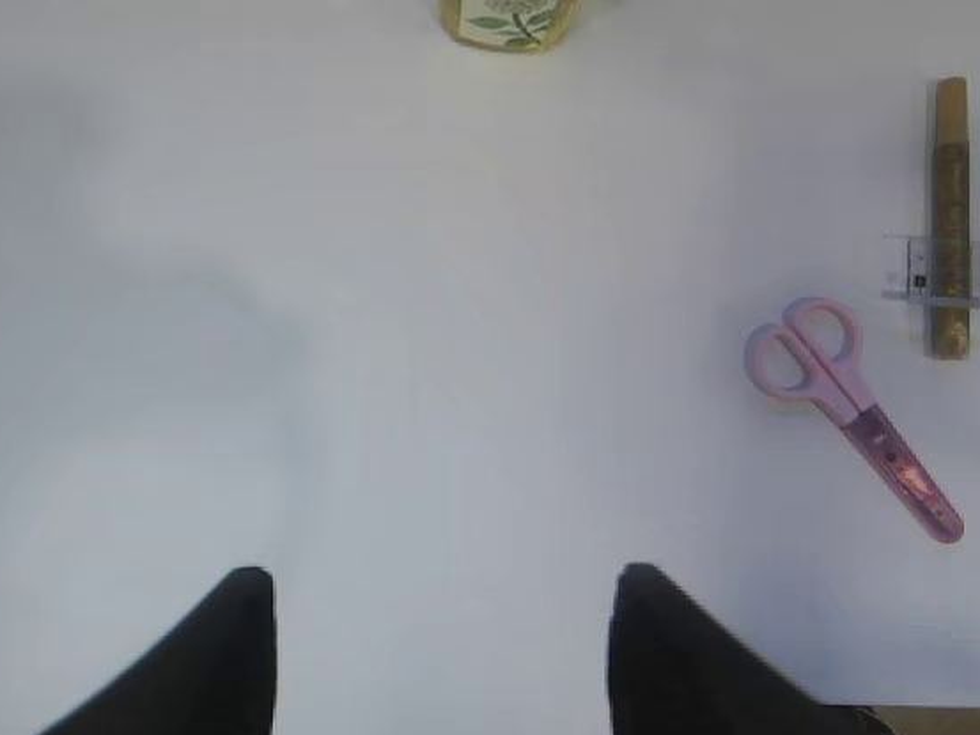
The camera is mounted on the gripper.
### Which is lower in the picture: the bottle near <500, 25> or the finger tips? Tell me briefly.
The finger tips are lower in the picture.

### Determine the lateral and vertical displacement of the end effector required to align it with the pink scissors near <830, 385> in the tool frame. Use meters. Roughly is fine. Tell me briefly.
Go 0.18 meters to the right and 0.06 meters down.

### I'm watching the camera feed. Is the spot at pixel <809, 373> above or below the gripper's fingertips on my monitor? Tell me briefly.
The spot at pixel <809, 373> appears above the gripper's fingertips in the image.

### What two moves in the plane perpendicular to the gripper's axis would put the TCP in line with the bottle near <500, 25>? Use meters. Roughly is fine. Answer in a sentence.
It's 0.03 meters to the right and 0.09 meters up in the gripper's frame.

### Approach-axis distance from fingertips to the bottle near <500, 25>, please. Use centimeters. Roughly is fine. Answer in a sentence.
The bottle near <500, 25> lies ahead of the gripper tips, along the gripper axis, by 31 centimeters.

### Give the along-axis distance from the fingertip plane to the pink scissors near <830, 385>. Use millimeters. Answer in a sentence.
The gripper's remaining advance to be level with the pink scissors near <830, 385> is 268 millimeters.

